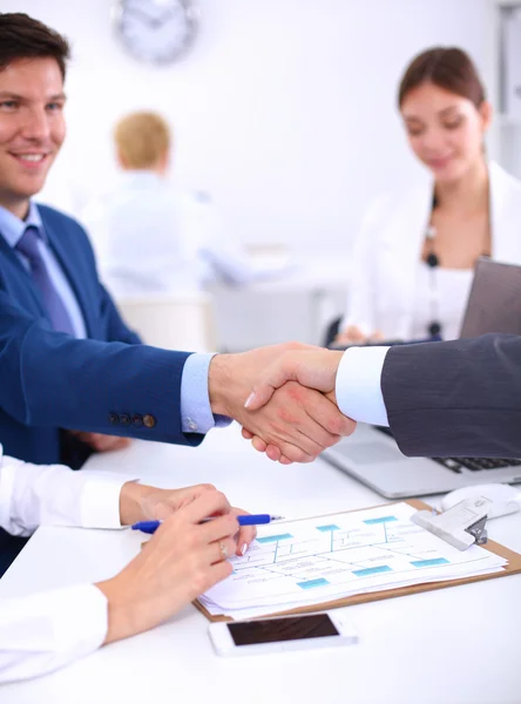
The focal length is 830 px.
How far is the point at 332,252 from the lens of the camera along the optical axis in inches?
218

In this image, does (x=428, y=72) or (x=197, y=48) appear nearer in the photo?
(x=428, y=72)

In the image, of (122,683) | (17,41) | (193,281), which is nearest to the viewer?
(122,683)

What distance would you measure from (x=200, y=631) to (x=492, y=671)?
0.98 ft

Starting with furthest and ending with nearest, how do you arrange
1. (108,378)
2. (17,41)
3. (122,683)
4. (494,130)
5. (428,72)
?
1. (494,130)
2. (428,72)
3. (17,41)
4. (108,378)
5. (122,683)

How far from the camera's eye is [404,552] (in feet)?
3.37

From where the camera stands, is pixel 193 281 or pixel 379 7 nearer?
pixel 193 281

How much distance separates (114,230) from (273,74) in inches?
80.7

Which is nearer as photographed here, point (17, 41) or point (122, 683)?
point (122, 683)

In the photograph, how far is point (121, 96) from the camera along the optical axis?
209 inches

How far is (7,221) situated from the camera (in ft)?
5.82

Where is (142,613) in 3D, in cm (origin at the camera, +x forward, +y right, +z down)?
(87, -12, 27)

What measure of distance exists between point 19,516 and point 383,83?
4.69 m

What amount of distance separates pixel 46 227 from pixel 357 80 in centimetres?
384

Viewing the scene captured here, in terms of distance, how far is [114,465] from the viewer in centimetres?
150

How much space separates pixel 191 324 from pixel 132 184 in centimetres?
128

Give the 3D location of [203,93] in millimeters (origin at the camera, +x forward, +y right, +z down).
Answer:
(5316, -366, -1665)

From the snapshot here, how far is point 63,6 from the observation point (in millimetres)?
5180

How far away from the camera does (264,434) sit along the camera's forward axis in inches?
57.0

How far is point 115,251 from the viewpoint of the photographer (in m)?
3.89

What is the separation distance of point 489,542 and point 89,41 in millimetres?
4909

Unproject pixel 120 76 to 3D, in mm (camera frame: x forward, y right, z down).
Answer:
(5281, -896, -1759)

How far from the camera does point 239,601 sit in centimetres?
91
